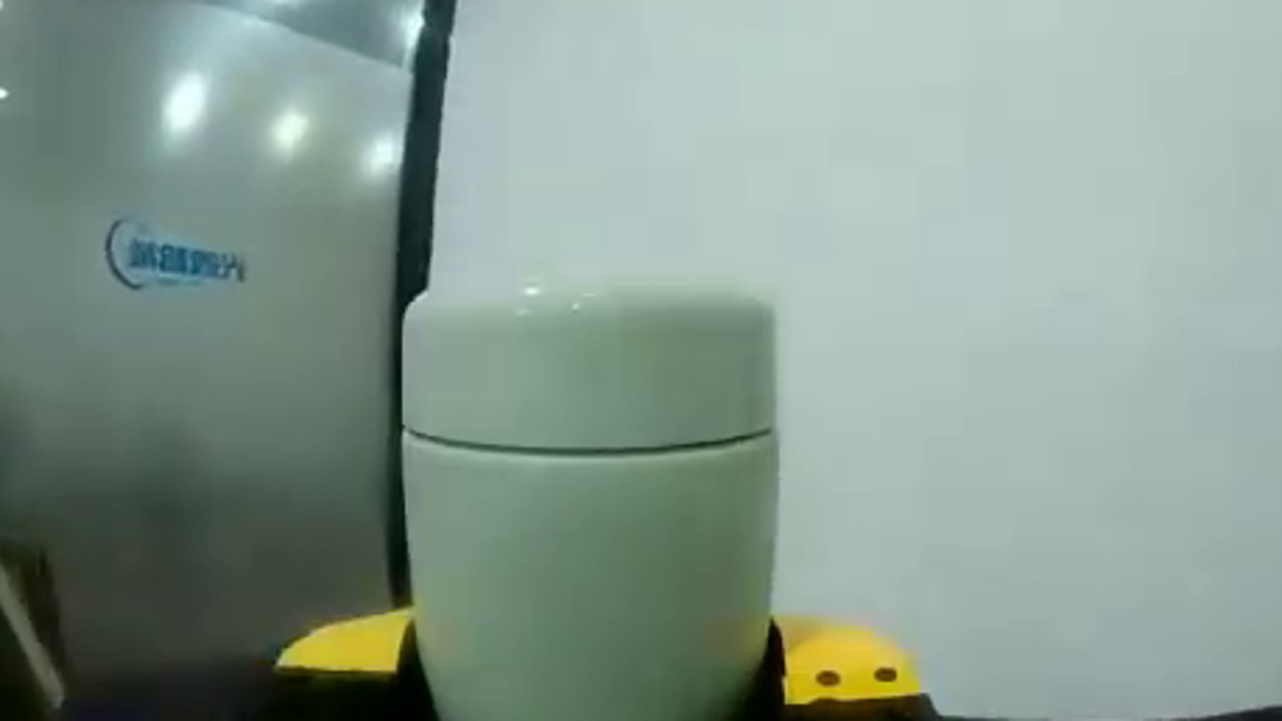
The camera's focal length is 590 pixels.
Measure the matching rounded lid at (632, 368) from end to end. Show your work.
Actual size: about 5.0 cm
Edges: (403, 368), (772, 368)
Apparent size = 772 - 403 = 369 px
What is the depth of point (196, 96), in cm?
71.1
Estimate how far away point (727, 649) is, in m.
0.075
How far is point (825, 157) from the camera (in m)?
0.609
